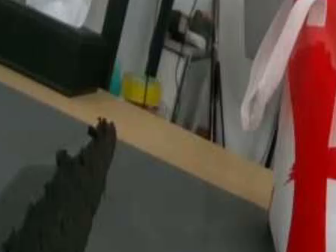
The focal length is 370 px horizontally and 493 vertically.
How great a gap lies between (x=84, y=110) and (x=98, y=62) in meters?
0.170

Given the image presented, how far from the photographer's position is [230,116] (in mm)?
3002

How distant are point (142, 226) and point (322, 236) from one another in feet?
0.695

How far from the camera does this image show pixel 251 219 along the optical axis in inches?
21.82

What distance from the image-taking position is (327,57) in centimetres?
31.4

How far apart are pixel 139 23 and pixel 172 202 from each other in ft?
3.059

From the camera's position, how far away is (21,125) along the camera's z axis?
53.1cm

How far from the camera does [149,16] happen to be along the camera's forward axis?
1455 millimetres

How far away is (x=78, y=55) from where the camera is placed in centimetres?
76.2

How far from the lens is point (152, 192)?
51.3cm

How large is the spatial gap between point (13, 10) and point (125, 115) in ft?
0.827

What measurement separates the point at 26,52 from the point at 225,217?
1.551ft

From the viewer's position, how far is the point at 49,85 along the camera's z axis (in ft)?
2.560

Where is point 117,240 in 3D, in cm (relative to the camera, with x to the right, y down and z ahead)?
(-5.2, 9.1, 40.0)

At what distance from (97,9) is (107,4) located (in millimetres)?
47

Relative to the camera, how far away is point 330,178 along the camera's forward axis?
299mm

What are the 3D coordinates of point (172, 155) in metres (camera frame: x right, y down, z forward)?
(0.010, 0.040, 0.654)

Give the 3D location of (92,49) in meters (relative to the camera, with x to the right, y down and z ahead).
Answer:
(-0.157, -0.123, 0.832)
